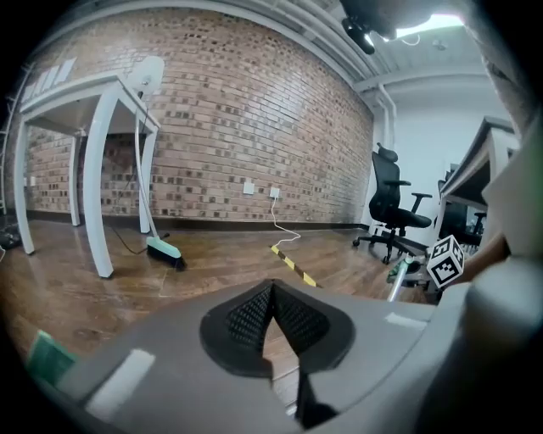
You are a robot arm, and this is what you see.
Which would the camera see as farther away: pixel [170, 230] or pixel [352, 188]?
=> Pixel [352, 188] is further.
Which is the more faraway one, pixel [286, 263] or the brick wall at [237, 127]?
=> It's the brick wall at [237, 127].
If I'm looking through this camera, how far away is pixel [305, 191] (inches)?
=> I'd estimate 53.5 in.
